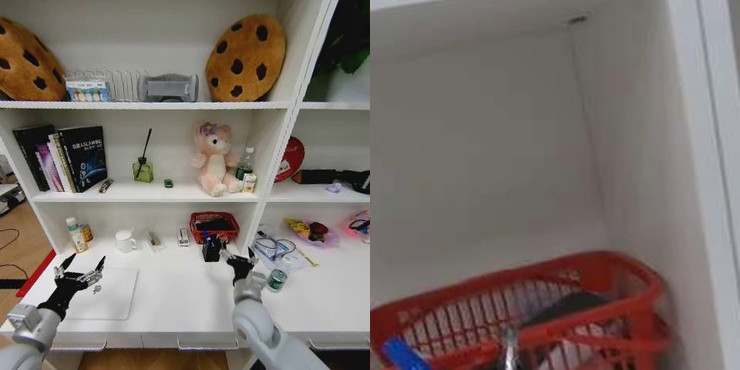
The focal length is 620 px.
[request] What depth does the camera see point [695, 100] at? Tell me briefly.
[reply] Close to 0.373 m.
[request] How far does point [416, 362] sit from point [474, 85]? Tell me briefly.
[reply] Around 0.286 m.
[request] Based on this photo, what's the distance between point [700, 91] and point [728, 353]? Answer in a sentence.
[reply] It's about 0.172 m.
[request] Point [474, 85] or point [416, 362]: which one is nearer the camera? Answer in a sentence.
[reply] It's point [416, 362].
